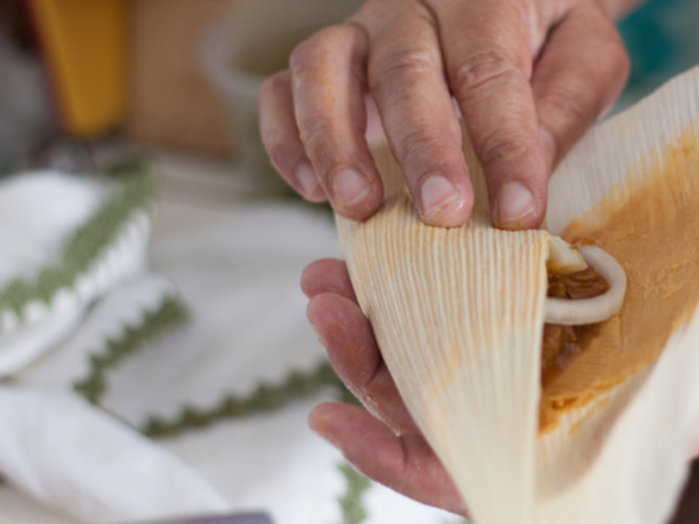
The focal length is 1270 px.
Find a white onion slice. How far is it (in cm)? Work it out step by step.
Pixel: (594, 302)
Edge pixels: (562, 323), (620, 264)
Span in pixels = √((620 − 562)² + (323 − 264)²) = 83 px
Actual span ≈ 2.6 cm
Depth = focal length × actual span ÷ span in pixels = 1270 × 2.6 ÷ 83 = 39.8 cm
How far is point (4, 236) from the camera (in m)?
0.56
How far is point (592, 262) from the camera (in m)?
0.42
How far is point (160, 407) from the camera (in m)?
0.52
